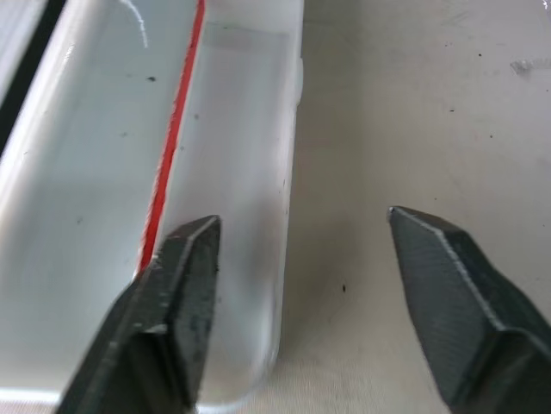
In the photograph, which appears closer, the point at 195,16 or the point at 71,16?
the point at 71,16

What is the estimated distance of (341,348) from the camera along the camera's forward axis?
0.328ft

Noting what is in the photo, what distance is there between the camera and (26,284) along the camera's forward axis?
0.290 ft

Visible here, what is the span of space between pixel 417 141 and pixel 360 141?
25mm

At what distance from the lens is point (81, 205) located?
98mm

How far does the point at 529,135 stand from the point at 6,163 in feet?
0.636

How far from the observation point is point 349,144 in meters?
0.128

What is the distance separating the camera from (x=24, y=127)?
98mm

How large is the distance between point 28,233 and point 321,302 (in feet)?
0.282

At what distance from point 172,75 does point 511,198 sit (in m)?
0.138

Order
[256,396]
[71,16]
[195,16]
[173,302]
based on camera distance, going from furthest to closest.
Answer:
[195,16] → [71,16] → [256,396] → [173,302]

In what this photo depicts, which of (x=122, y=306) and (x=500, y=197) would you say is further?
(x=500, y=197)

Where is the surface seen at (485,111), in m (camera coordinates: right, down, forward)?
(0.091, -0.042, 0.147)

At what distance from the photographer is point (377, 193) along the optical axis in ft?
0.400

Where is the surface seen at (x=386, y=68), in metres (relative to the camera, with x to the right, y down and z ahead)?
(0.048, -0.061, 0.147)

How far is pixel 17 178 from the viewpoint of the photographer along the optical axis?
0.094 m

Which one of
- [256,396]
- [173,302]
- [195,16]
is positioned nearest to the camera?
[173,302]

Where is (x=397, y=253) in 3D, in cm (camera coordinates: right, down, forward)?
(3.8, 1.4, 10.6)

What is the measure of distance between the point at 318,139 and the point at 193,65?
0.056 meters

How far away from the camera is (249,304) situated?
10.3cm

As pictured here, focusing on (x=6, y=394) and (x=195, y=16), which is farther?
(x=195, y=16)

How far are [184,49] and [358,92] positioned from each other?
71mm

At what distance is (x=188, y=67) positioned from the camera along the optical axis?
129 mm
